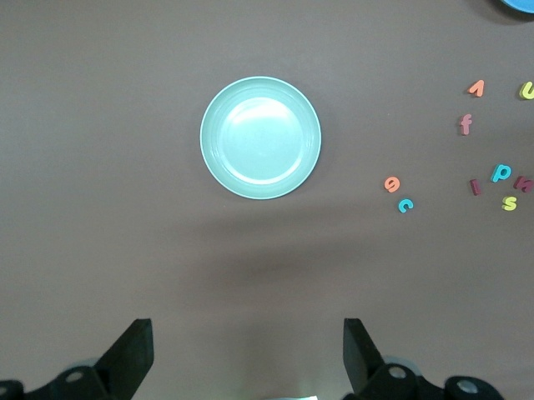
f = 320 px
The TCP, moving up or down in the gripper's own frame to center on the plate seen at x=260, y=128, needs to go 15.4 centimetres up.
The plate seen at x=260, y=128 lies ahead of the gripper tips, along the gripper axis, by 39.1 centimetres.
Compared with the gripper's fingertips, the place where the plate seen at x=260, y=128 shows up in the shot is higher.
